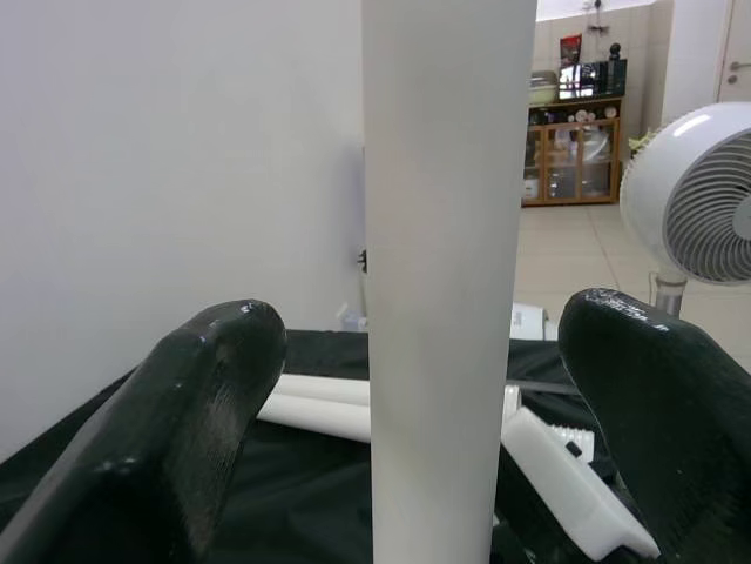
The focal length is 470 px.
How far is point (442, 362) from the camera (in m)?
0.098
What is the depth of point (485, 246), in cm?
9.6
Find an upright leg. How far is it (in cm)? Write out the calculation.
Location: (440, 235)
Opposite edges: (369, 282), (513, 282)
Apparent span = 513 - 369 = 144 px
Real span ≈ 3.1 cm
Distance from the camera = focal length × real span / apparent span = 470 × 3.1 / 144 = 10.1 cm
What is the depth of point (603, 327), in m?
0.087
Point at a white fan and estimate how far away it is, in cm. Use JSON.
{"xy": [704, 200], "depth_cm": 59.1}
